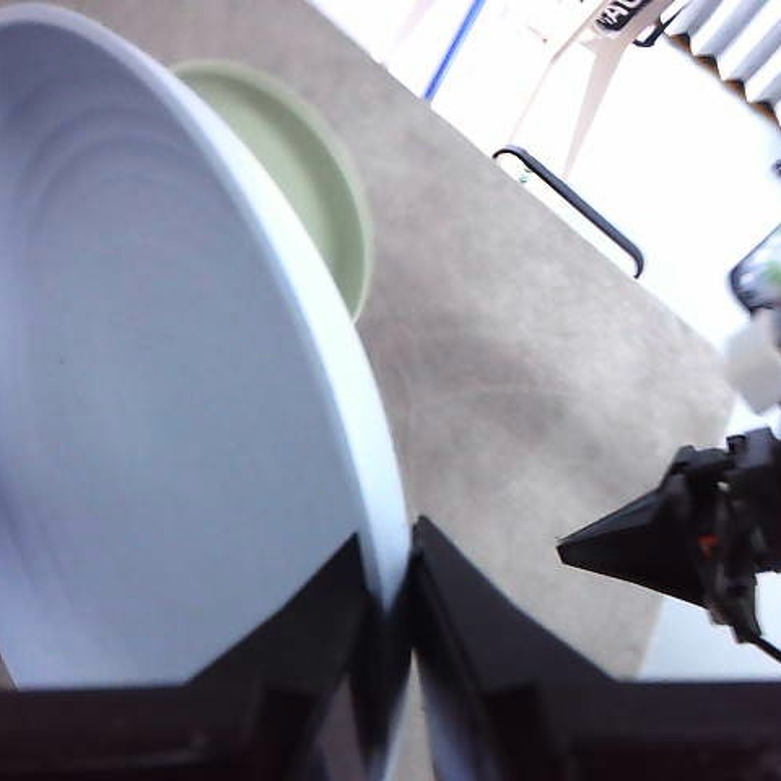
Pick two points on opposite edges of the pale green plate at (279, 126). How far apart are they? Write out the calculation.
True size ~ 14.9 cm
Edges: (225, 62), (370, 262)
Size in the image = sqrt((370 - 225)**2 + (262 - 62)**2) = 247 px
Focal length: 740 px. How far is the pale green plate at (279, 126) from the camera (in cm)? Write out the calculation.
Depth = focal length * true size / size in the image = 740 * 14.9 / 247 = 44.6 cm
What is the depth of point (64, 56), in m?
0.149
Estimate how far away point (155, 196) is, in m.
0.161
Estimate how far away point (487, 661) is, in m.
0.082
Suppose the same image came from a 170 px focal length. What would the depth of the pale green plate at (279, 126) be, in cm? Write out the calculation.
Depth = focal length * true size / size in the image = 170 * 14.9 / 247 = 10.3 cm
